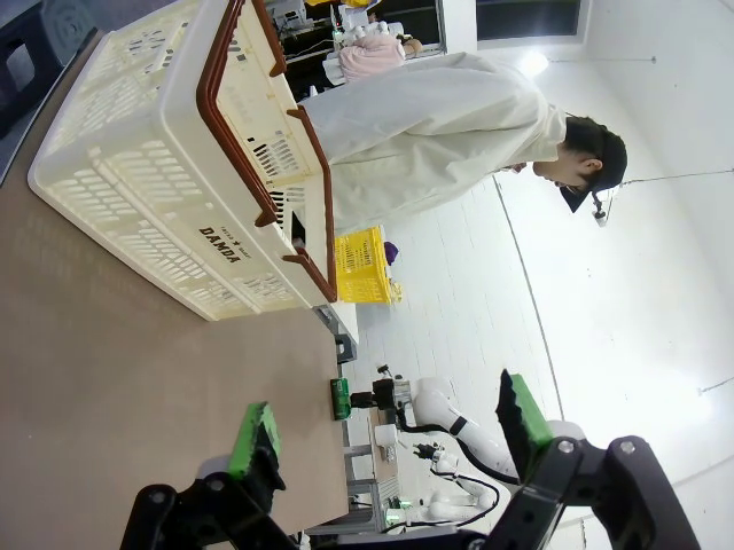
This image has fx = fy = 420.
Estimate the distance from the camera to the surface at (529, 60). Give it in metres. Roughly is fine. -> 4.8 metres.
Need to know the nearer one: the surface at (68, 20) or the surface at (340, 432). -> The surface at (68, 20).
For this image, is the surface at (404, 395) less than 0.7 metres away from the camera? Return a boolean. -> False
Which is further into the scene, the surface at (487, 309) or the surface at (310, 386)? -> The surface at (487, 309).
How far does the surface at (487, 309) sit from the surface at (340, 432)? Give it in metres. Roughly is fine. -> 3.2 metres.
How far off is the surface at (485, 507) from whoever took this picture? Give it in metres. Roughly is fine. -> 2.4 metres.
